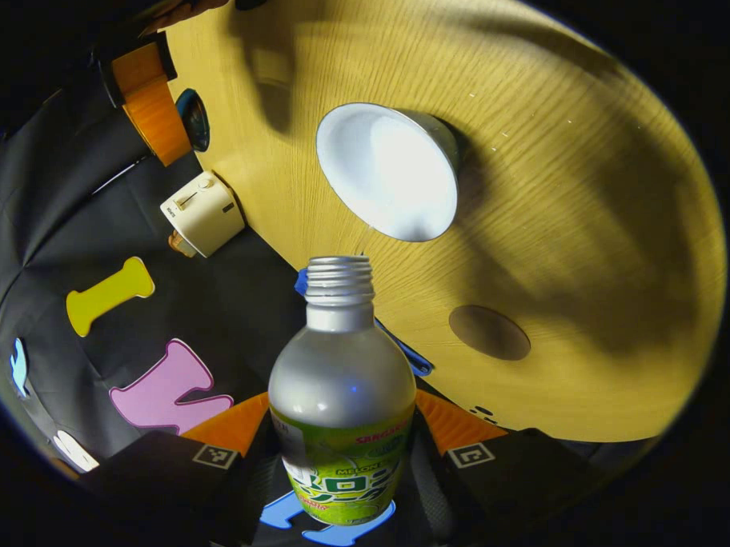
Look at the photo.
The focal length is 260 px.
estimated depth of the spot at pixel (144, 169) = 0.427 m.
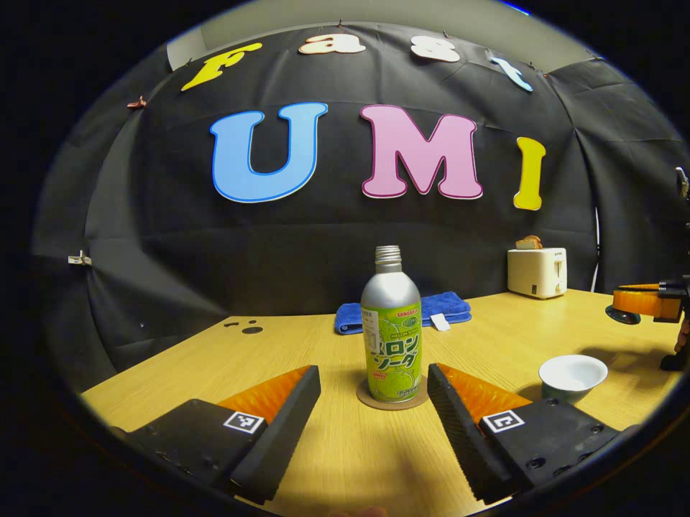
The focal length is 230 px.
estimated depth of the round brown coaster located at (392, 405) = 0.211 m.
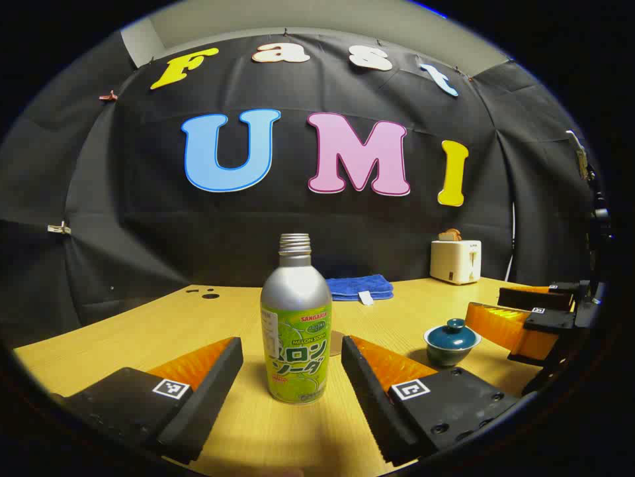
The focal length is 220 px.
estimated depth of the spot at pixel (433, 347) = 0.192 m.
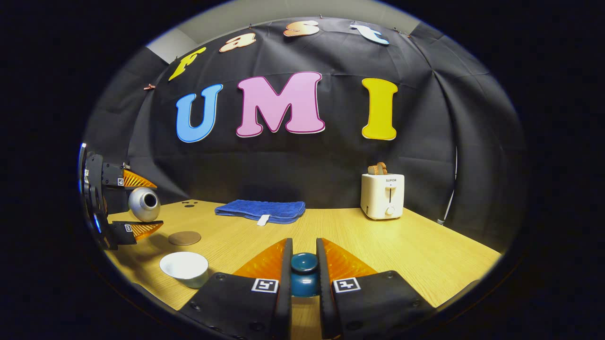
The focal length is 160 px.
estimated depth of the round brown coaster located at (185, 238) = 0.285 m.
